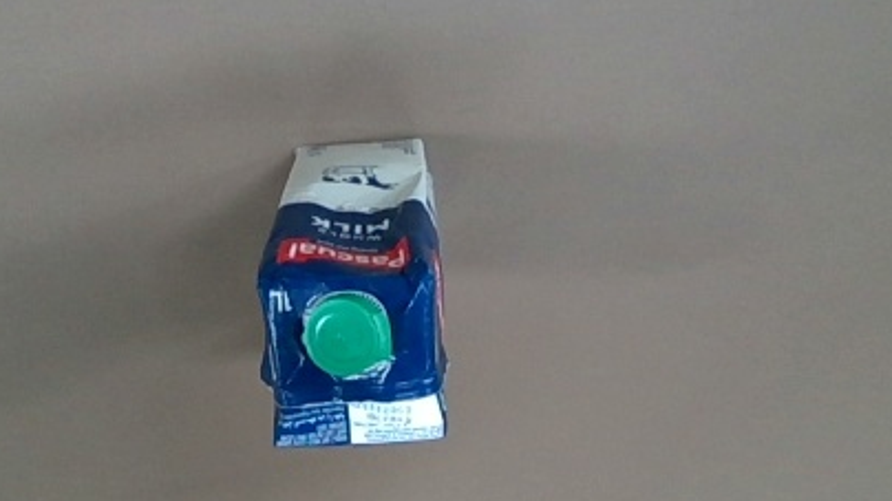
[INFO] the green cap located at x=345, y=327 - width: 1.3 in
